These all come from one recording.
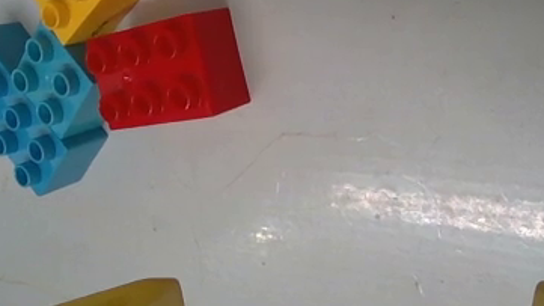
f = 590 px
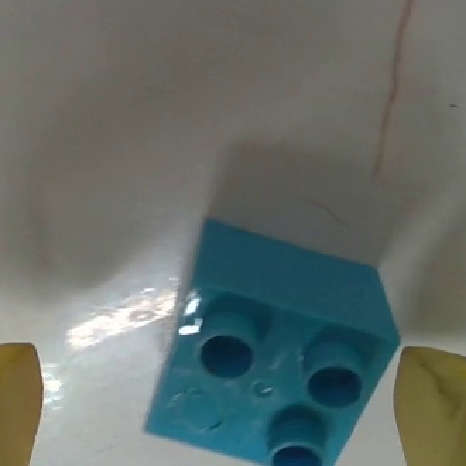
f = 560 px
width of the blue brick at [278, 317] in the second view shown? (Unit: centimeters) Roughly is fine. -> In reality, the blue brick at [278, 317] in the second view shown is 3 cm wide.
